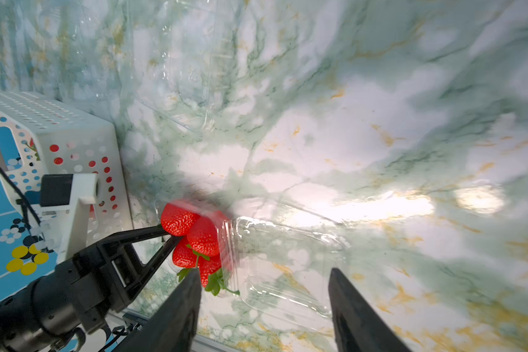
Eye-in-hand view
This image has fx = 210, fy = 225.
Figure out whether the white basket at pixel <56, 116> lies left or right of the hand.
Easy: left.
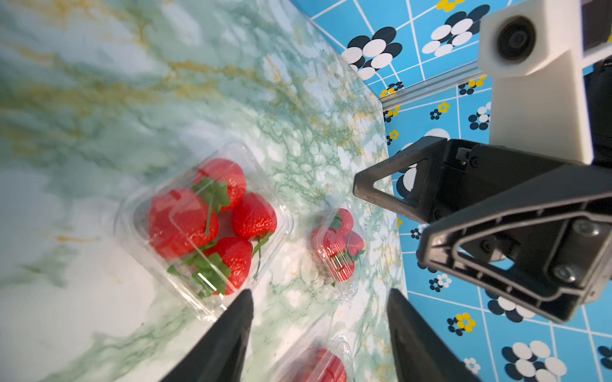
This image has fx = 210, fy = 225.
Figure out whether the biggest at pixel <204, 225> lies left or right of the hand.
Easy: left.
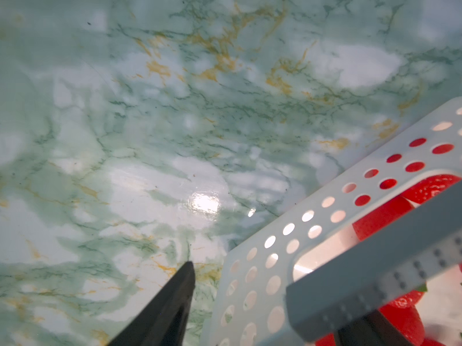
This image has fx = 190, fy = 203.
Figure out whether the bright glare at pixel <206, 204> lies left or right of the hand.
Easy: left.
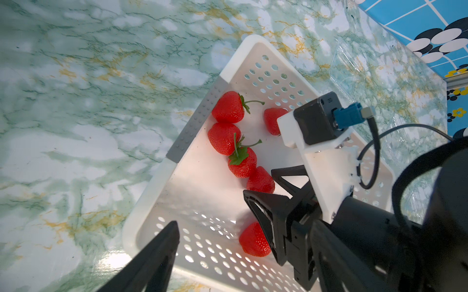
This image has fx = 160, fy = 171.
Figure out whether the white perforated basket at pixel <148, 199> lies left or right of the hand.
Easy: left.
